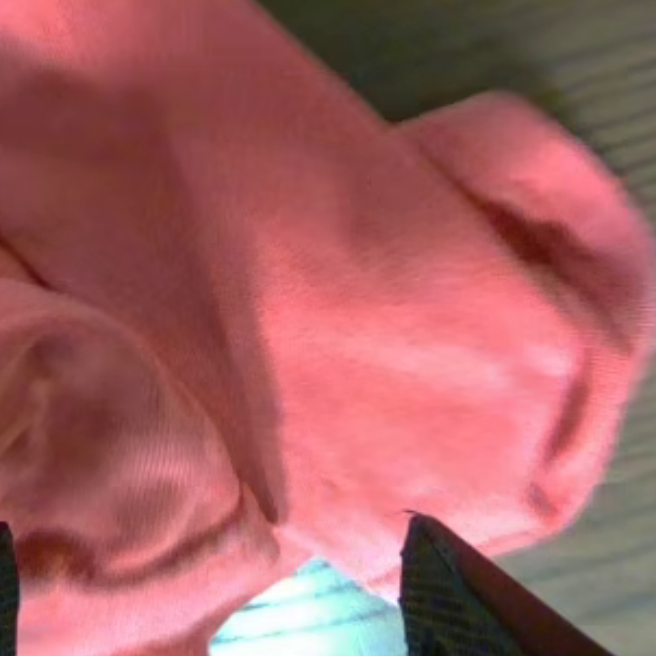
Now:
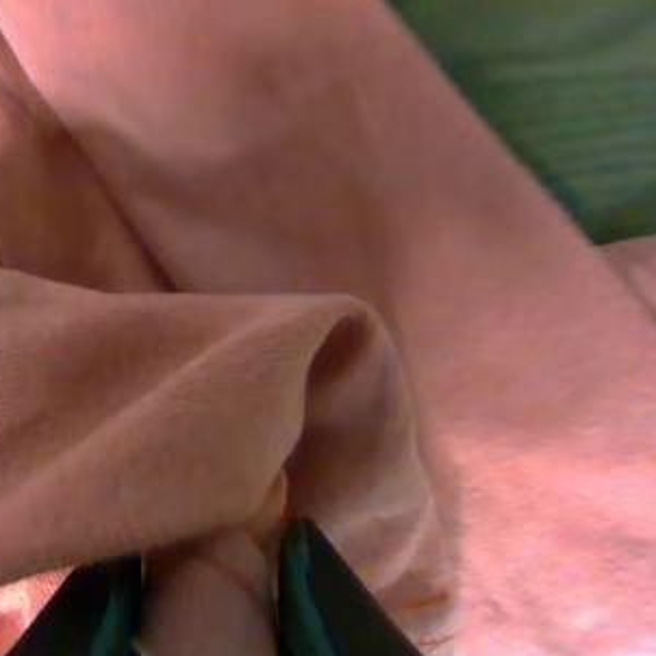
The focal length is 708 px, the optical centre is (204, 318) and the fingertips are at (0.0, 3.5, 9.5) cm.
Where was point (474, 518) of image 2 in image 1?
[302, 406]
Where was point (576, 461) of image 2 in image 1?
[394, 339]
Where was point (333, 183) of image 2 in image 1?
[127, 94]
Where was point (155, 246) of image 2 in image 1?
out of view
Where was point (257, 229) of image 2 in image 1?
[53, 151]
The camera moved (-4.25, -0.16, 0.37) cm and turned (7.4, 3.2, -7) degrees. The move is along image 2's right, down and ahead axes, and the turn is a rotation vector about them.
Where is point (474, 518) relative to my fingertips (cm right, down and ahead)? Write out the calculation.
Same point in image 1: (302, 406)
Lens distortion: small
Corrected for the turn = (302, 406) rotated by (-7.4, -3.2, 7) degrees = (247, 509)
Shift in x = 247 - 474 = -227 px
Pixels from centre = 247 - 204 = 43 px
Depth = (focal length * move right - pixels from centre * move ahead) / shift = (708 * (-4.25) - 43 * 0.37) / (-227) = (-3009 - 15.91) / (-227) = -3024.91 / (-227) = 13.3 cm
Right of the camera = (x - centre x) * depth / focal length = (474 - 204) * 13.3 / 708 = 5.1 cm
Down from the camera = (y - centre y) * depth / focal length = (518 - 318) * 13.3 / 708 = 3.8 cm
From the fingertips = (right, down, depth) - fingertips = (5.1, 3.8, 13.3) - (0.0, 3.5, 9.5) = (5.1, 0.3, 3.8) cm
Between the fingers? no
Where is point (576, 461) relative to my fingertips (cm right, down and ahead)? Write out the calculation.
Same point in image 1: (394, 339)
Lens distortion: small
Corrected for the turn = (394, 339) rotated by (-7.4, -3.2, 7) degrees = (345, 451)
Shift in x = 345 - 576 = -231 px
Pixels from centre = 345 - 204 = 141 px
Depth = (focal length * move right - pixels from centre * move ahead) / shift = (708 * (-4.25) - 141 * 0.37) / (-231) = (-3009 - 52.17) / (-231) = -3061.17 / (-231) = 13.3 cm
Right of the camera = (x - centre x) * depth / focal length = (576 - 204) * 13.3 / 708 = 7.0 cm
Down from the camera = (y - centre y) * depth / focal length = (461 - 318) * 13.3 / 708 = 2.7 cm
From the fingertips = (right, down, depth) - fingertips = (7.0, 2.7, 13.3) - (0.0, 3.5, 9.5) = (7.0, -0.8, 3.8) cm
Between the fingers? no
